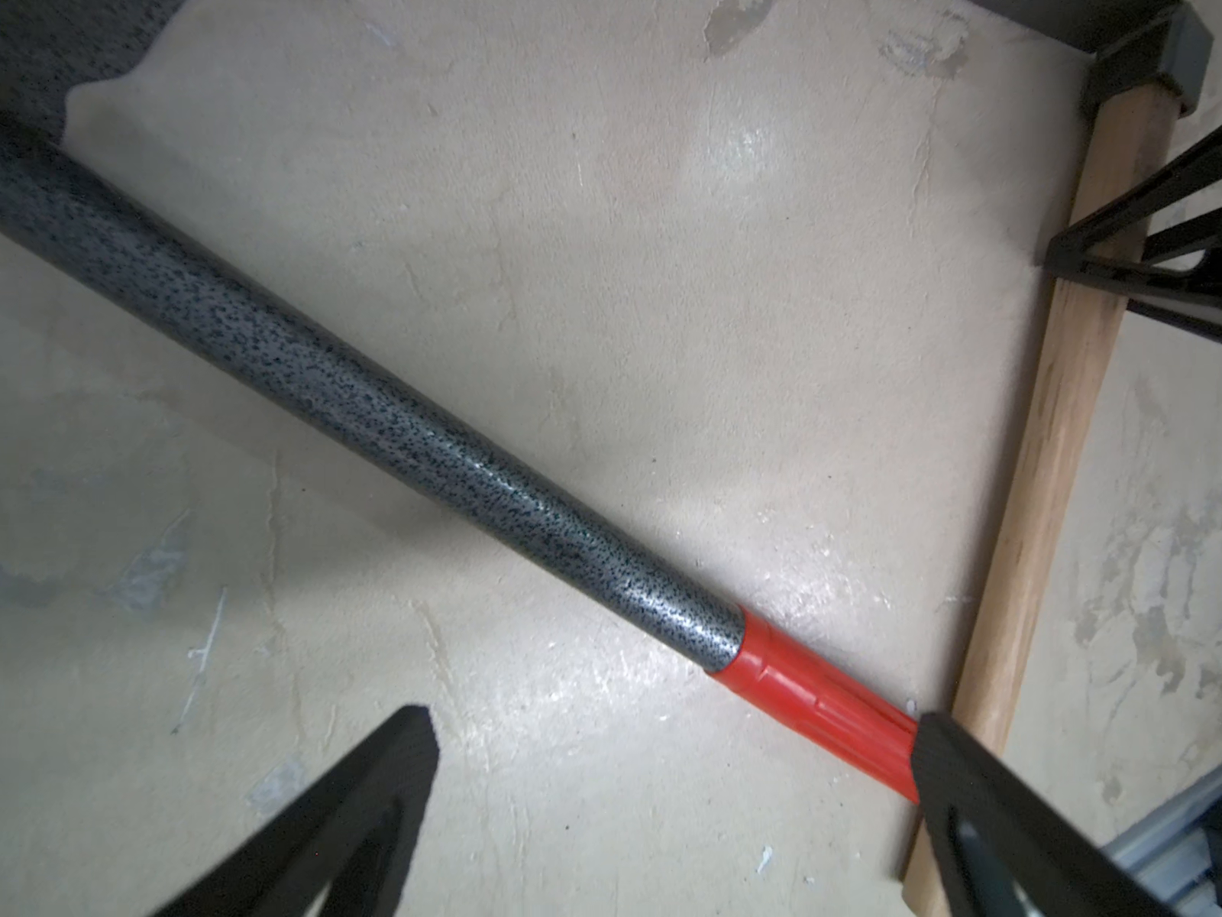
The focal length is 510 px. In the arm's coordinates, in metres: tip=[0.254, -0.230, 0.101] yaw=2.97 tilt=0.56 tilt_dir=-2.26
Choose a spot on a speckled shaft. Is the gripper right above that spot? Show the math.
Speckled shaft: at (283, 345)
Spot straight below the gripper: (619, 625)
Gap right in the image ≈ -0.085 m
Gap up in the image ≈ 0.074 m
Image right, in the arm's axes = (cos(yaw), sin(yaw)) = (cos(2.97), sin(2.97)) = (-0.985, 0.171)
Image up, in the arm's axes = (-sin(yaw), cos(yaw)) = (-0.171, -0.985)
Move = gap right × image right + gap up × image up = -0.085 × (-0.985, 0.171) + 0.074 × (-0.171, -0.985) = (0.071, -0.087) m
Goal = tip + move = (0.254, -0.230) + (0.071, -0.087) = (0.325, -0.317) m
Distance to move = √(0.071² + (-0.087)²) = 0.112 m
Lined up (within 0.02 m)? 0.112 ≥ 0.02, so no
